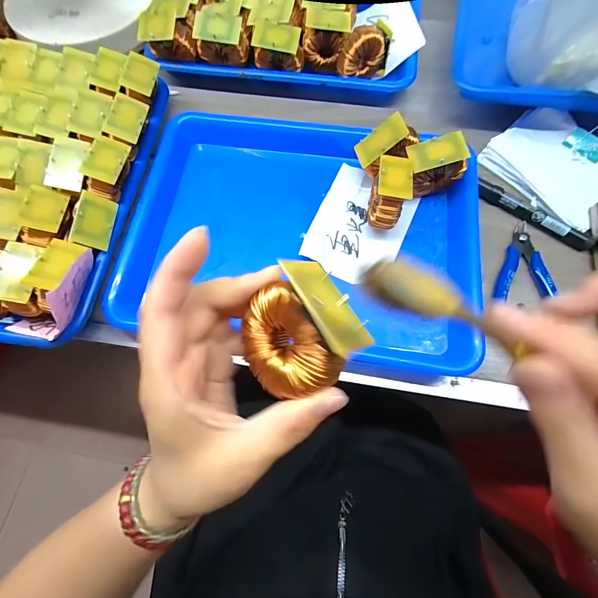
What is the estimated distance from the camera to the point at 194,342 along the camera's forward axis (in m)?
0.152

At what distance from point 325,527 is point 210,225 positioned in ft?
1.060

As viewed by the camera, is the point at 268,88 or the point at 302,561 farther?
the point at 268,88

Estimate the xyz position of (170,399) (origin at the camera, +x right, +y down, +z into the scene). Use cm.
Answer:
(-5.4, 4.3, 12.9)

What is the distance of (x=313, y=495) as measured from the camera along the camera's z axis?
12.98 inches

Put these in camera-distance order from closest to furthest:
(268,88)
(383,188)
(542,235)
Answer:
(383,188) → (542,235) → (268,88)

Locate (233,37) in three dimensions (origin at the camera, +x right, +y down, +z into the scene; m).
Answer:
(-0.071, -0.284, 0.333)

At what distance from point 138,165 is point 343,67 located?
25.6 cm

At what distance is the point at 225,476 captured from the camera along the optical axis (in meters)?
0.137

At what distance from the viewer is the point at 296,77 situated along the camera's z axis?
36.2 cm

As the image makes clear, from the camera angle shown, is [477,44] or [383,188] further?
[477,44]

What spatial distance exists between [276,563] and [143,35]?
55.5 centimetres

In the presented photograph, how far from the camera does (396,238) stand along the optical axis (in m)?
0.319

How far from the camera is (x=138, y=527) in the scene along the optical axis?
0.507 feet

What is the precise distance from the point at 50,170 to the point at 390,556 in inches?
19.34

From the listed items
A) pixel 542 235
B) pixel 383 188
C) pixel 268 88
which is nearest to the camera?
pixel 383 188

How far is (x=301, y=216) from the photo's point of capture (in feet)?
1.085

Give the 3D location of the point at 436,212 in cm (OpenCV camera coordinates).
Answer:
(14.6, -9.2, 32.7)

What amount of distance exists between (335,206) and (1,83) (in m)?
0.363

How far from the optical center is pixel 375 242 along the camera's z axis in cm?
31.9

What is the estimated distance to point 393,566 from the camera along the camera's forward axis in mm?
293

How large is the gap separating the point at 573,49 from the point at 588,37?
0.012 meters

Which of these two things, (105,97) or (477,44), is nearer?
(105,97)
